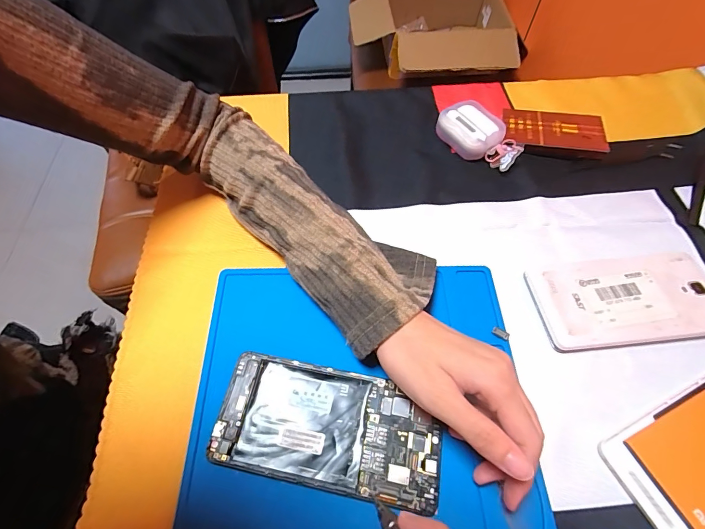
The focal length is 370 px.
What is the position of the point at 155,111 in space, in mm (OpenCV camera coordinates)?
(-149, -116, 273)

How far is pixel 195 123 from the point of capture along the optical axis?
0.304m

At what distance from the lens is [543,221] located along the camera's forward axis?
350mm

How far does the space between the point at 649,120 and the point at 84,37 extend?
55.8 cm

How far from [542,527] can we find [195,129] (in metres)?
0.372

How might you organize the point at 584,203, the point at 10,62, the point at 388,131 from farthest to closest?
the point at 388,131 > the point at 584,203 > the point at 10,62

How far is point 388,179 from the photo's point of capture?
1.228 feet

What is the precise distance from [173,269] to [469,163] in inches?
12.13

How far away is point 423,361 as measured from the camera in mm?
229

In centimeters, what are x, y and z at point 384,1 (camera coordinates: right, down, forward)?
(8.3, -69.1, 95.5)

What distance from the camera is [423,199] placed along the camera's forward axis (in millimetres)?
361

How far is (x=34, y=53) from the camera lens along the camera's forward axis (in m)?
0.202

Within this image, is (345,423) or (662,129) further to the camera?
(662,129)

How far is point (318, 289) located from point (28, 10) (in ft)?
0.773

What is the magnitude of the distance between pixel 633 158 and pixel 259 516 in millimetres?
467

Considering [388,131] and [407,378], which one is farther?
[388,131]

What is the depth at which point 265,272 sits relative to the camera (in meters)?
0.315

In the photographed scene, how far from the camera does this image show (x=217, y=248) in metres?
0.326

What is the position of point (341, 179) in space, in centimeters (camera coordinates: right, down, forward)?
(-1.2, -8.6, 37.5)

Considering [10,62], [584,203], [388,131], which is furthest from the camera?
[388,131]

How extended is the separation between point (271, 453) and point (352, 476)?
0.178 ft

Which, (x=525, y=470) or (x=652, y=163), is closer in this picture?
(x=525, y=470)

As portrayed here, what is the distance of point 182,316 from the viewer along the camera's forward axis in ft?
0.986
